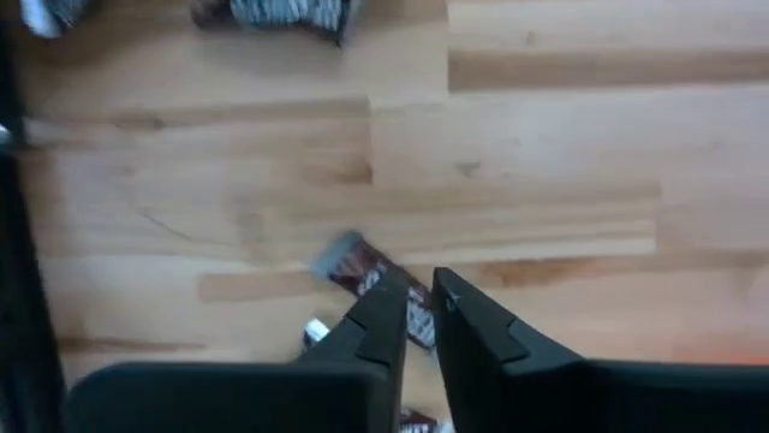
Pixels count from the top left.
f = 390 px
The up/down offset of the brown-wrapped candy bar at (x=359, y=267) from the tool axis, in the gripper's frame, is 4.0 cm down.
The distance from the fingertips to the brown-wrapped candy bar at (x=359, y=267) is 10.2 cm.
